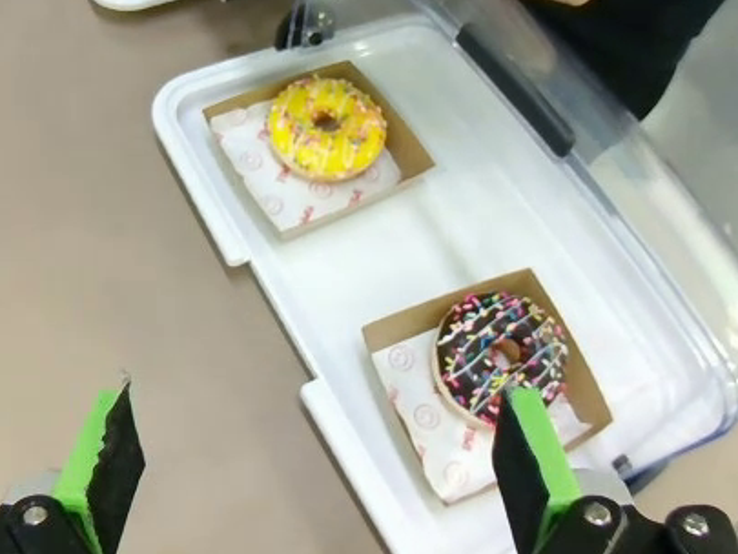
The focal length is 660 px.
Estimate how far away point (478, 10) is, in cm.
38.2
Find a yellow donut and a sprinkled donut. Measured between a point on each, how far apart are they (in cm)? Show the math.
Yellow donut: pixel (328, 130), depth ≈ 51.8 cm
Sprinkled donut: pixel (498, 336), depth ≈ 42.6 cm
Offset across the image ≈ 18.6 cm
Depth offset = 51.8 - 42.6 = 9.2 cm
Total distance = sqrt(offset across the image^2 + depth offset^2) = sqrt(18.6^2 + 9.2^2) = 20.8 cm
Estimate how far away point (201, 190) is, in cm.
48.3
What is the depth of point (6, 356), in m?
0.42
